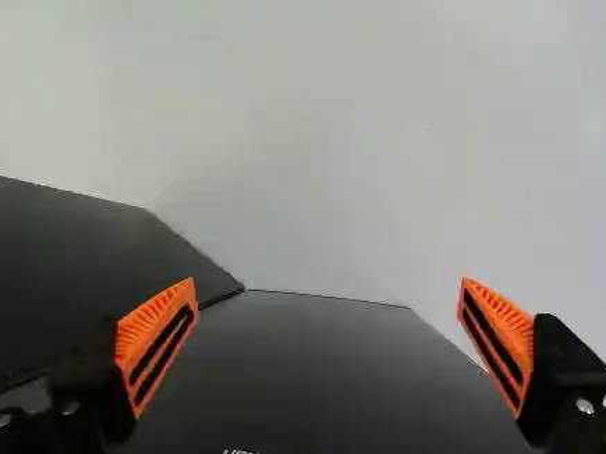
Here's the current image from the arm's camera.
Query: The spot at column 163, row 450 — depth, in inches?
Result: 8.0 inches
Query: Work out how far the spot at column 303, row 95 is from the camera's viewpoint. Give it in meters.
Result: 1.002 meters
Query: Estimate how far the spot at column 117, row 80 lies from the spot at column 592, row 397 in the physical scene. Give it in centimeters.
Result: 129.6 centimeters
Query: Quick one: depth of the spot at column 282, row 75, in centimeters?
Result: 101.4 centimeters
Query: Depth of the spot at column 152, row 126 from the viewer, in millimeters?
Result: 1048 millimeters
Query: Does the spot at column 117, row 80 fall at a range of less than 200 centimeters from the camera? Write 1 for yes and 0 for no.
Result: 1
